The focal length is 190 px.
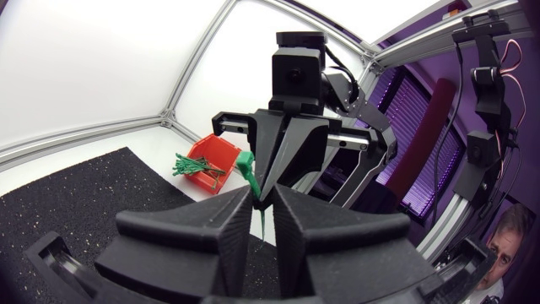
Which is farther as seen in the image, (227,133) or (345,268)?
(227,133)

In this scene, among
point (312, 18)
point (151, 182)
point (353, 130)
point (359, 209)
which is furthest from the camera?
point (359, 209)

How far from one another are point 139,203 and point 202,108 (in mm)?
569

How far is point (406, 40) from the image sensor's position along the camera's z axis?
0.43m

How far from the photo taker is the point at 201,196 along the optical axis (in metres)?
0.55

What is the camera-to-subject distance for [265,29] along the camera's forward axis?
76.1cm

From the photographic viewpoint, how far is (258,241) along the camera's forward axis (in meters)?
0.49

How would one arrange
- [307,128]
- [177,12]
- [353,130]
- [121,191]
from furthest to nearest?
[177,12] → [121,191] → [353,130] → [307,128]

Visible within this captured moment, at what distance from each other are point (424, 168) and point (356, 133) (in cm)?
350.4

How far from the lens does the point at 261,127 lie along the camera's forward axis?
0.15 metres

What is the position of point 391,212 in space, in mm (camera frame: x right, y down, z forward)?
(875, 505, 1012)

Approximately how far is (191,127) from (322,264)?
0.91m

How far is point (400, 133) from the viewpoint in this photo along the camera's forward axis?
92.61 inches

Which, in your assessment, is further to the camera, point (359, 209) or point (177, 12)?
point (359, 209)

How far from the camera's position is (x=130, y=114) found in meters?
0.62

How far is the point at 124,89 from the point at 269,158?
0.64 m

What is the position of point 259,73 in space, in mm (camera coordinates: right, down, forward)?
(-11, -281, 799)

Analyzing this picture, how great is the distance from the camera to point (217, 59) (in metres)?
0.81

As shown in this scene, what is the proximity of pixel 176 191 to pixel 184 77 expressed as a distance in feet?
1.80

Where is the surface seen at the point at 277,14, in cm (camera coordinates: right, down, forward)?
(6.9, -55.9, 74.1)

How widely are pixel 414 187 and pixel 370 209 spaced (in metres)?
2.46

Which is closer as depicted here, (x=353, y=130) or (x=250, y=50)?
(x=353, y=130)

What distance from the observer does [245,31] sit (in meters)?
0.77
